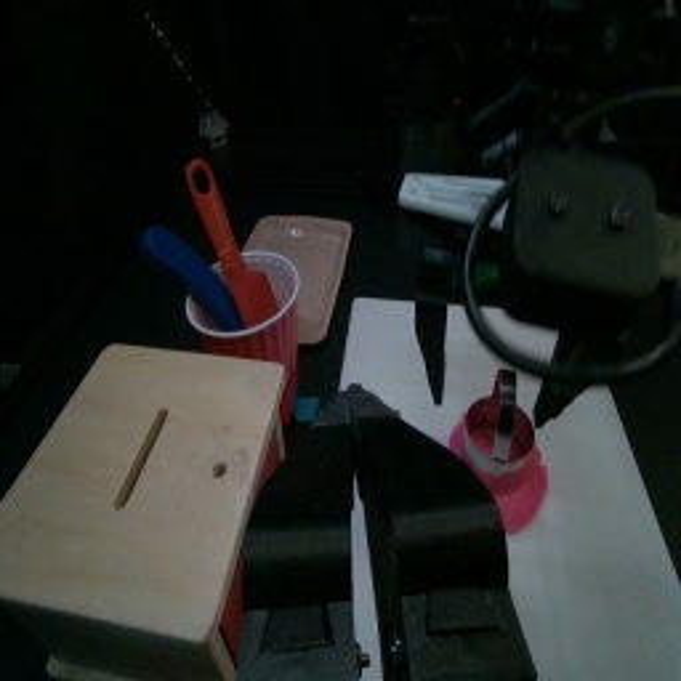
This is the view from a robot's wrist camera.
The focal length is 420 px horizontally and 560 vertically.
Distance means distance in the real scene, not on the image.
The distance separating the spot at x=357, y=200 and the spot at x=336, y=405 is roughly 22.9 inches.
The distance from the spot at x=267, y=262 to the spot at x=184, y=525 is 8.6 inches.
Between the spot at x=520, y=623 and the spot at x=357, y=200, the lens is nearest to the spot at x=520, y=623.
